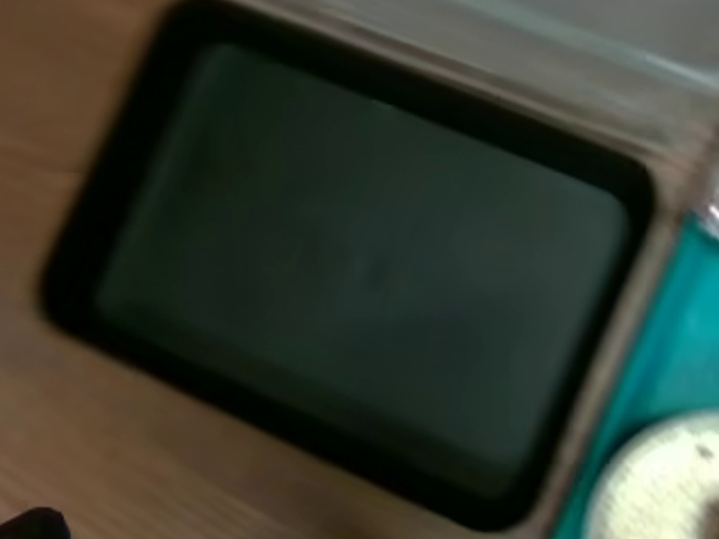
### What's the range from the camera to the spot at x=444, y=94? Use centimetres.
That's 37.9 centimetres.

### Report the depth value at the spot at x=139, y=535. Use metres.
It's 0.398 metres away.

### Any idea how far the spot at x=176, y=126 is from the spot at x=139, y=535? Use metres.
roughly 0.221 metres

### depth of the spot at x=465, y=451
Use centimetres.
Depth: 36.5 centimetres.

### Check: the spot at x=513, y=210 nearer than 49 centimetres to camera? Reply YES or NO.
YES

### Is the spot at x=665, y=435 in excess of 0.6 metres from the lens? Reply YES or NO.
NO

